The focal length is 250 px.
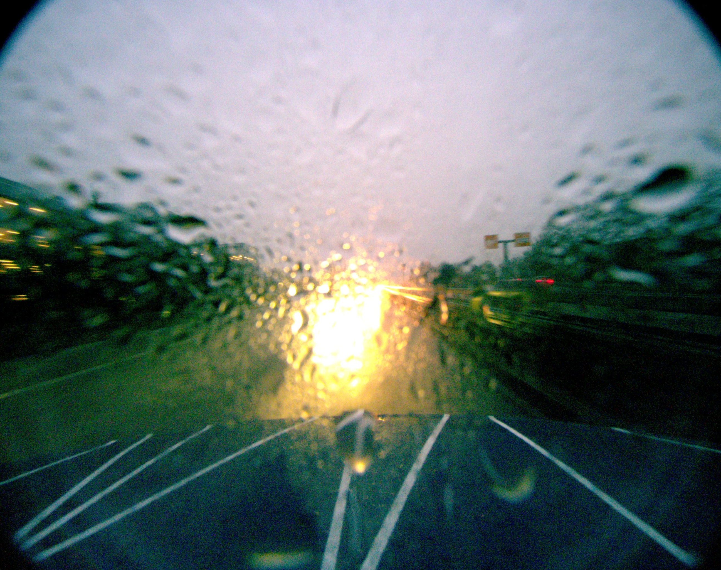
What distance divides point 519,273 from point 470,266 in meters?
7.08

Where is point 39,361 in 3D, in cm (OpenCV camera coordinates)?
(-877, 199, 688)

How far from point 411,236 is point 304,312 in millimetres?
12801

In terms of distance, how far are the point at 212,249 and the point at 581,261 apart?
5551 cm

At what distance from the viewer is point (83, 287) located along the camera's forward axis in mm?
22385

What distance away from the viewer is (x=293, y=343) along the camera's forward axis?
7.85m

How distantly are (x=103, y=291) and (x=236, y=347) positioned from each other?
91.2 ft

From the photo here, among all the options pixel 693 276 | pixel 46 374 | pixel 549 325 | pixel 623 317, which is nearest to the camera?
pixel 623 317

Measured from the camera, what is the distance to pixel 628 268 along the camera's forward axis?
27.7 meters

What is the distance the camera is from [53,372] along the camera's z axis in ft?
18.8

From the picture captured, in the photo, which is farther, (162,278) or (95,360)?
(162,278)

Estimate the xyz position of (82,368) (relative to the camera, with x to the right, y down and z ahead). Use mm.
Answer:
(-6634, 1901, 6004)

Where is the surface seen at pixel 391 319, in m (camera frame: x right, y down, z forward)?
(1.43, 1.50, 12.10)

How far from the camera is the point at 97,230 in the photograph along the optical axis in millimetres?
22528

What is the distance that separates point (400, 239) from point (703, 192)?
109ft

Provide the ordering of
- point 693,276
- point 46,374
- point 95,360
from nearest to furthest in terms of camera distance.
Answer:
1. point 46,374
2. point 95,360
3. point 693,276

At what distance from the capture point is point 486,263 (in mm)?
34356

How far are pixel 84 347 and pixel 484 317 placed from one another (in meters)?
12.7

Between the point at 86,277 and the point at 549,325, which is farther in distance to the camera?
the point at 86,277

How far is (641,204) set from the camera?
28314 mm

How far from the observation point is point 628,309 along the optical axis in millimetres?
3223

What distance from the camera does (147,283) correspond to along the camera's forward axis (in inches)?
1048

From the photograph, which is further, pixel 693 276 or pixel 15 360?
pixel 693 276
